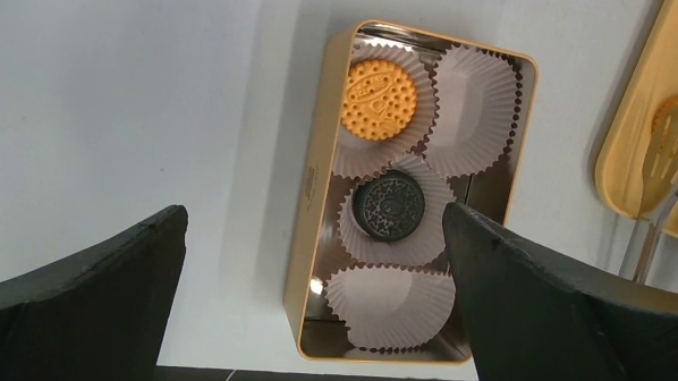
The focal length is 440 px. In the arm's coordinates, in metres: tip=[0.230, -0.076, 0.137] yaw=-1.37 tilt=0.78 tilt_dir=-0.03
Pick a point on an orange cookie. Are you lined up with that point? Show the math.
Orange cookie: pixel (379, 107)
Going straight down, the gripper lands at: (269, 164)
Gap right in the picture ≈ 0.064 m
Gap up in the picture ≈ 0.035 m
Picture right, in the arm's axes = (cos(yaw), sin(yaw)) = (cos(-1.37), sin(-1.37)) = (0.199, -0.980)
Picture up, in the arm's axes = (-sin(yaw), cos(yaw)) = (0.980, 0.199)
Move = gap right × picture right + gap up × picture up = 0.064 × (0.199, -0.980) + 0.035 × (0.980, 0.199) = (0.047, -0.056) m
Goal = tip + move = (0.230, -0.076) + (0.047, -0.056) = (0.277, -0.132) m
Distance to move = √(0.047² + (-0.056)²) = 0.073 m
Lined up (within 0.02 m)? 0.073 ≥ 0.02, so no
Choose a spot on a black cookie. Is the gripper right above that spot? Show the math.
Black cookie: pixel (389, 203)
Going straight down, the gripper lands at: (269, 164)
Gap right in the picture ≈ 0.073 m
Gap up in the picture ≈ -0.025 m
Picture right, in the arm's axes = (cos(yaw), sin(yaw)) = (cos(-1.37), sin(-1.37)) = (0.199, -0.980)
Picture up, in the arm's axes = (-sin(yaw), cos(yaw)) = (0.980, 0.199)
Move = gap right × picture right + gap up × picture up = 0.073 × (0.199, -0.980) + (-0.025) × (0.980, 0.199) = (-0.010, -0.077) m
Goal = tip + move = (0.230, -0.076) + (-0.010, -0.077) = (0.220, -0.153) m
Distance to move = √((-0.010)² + (-0.077)²) = 0.078 m
Lined up (within 0.02 m)? 0.078 ≥ 0.02, so no
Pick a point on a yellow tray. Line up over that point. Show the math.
Yellow tray: pixel (653, 83)
Going straight down, the gripper lands at: (269, 164)
Gap right in the picture ≈ 0.287 m
Gap up in the picture ≈ 0.052 m
Picture right, in the arm's axes = (cos(yaw), sin(yaw)) = (cos(-1.37), sin(-1.37)) = (0.199, -0.980)
Picture up, in the arm's axes = (-sin(yaw), cos(yaw)) = (0.980, 0.199)
Move = gap right × picture right + gap up × picture up = 0.287 × (0.199, -0.980) + 0.052 × (0.980, 0.199) = (0.108, -0.271) m
Goal = tip + move = (0.230, -0.076) + (0.108, -0.271) = (0.338, -0.347) m
Distance to move = √(0.108² + (-0.271)²) = 0.292 m
Lined up before the move (within 0.02 m)? 0.292 ≥ 0.02, so no
